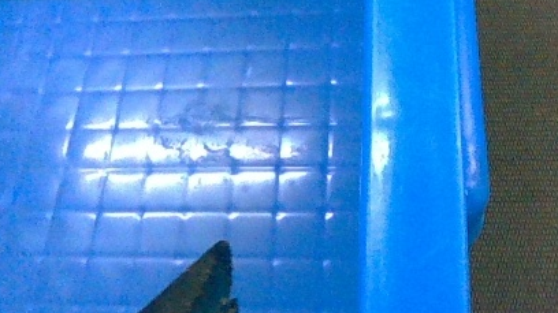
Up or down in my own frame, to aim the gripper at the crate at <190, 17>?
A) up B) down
B
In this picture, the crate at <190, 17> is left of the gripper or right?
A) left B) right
A
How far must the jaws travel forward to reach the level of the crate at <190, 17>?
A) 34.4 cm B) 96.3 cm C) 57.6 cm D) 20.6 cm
D
